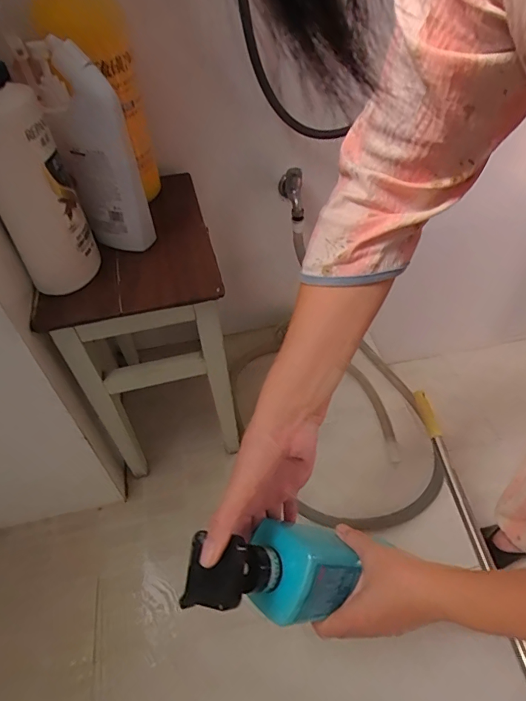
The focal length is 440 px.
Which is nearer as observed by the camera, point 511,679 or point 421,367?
point 511,679

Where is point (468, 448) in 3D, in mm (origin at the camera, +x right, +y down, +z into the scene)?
(519, 247, 1101)

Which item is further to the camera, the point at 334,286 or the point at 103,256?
the point at 103,256

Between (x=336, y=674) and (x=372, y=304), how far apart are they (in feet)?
1.818

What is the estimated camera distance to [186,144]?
27.99 inches

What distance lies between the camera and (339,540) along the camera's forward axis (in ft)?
1.435

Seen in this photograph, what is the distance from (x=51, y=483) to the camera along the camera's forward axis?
70.8cm

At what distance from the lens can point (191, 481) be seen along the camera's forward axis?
0.772 m

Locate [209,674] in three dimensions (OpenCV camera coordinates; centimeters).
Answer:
(-7.7, 46.6, 62.6)

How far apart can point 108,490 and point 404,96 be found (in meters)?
0.730

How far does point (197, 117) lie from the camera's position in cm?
71.2

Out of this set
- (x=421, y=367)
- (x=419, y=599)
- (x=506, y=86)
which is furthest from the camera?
(x=421, y=367)

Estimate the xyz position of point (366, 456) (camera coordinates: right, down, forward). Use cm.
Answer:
(19.0, 19.6, 80.3)

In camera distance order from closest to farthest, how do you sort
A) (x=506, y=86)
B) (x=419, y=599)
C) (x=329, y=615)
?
(x=506, y=86), (x=419, y=599), (x=329, y=615)

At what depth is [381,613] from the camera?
374 mm

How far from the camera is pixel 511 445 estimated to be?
1.095 m

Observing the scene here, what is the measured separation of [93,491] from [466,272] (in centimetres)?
114.6

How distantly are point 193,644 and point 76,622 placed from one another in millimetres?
183

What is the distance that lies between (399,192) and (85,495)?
69.7 centimetres

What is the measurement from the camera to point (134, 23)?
1.859 feet

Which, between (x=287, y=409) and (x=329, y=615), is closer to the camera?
(x=287, y=409)

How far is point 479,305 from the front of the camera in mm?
1279

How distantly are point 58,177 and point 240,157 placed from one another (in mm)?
428
